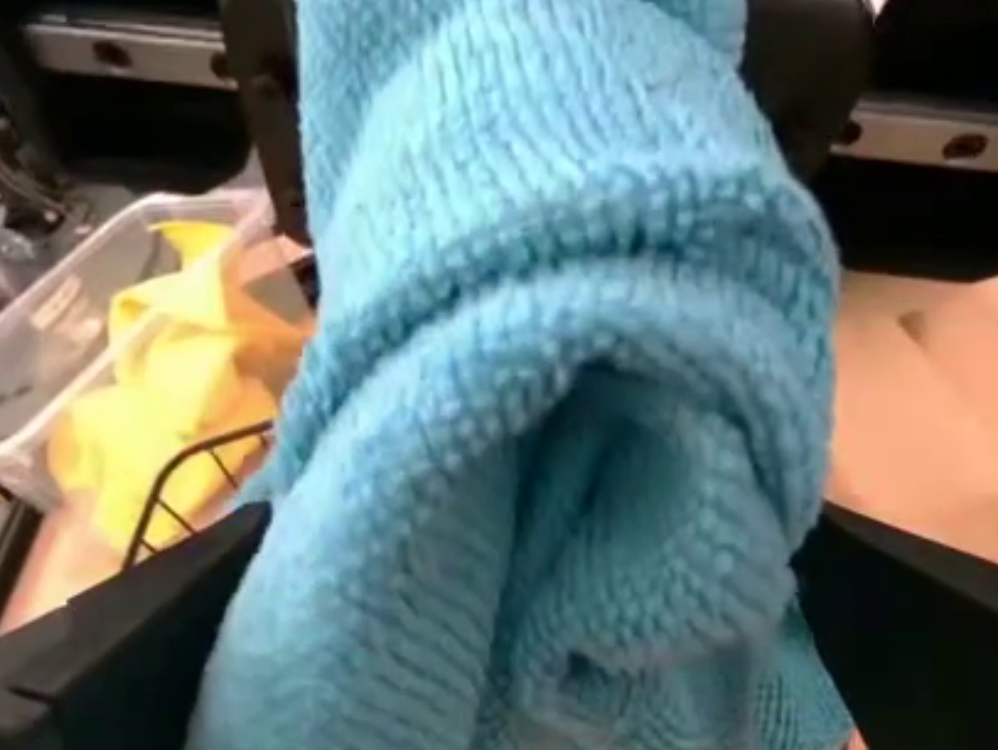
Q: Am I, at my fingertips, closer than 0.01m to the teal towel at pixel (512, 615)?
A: no
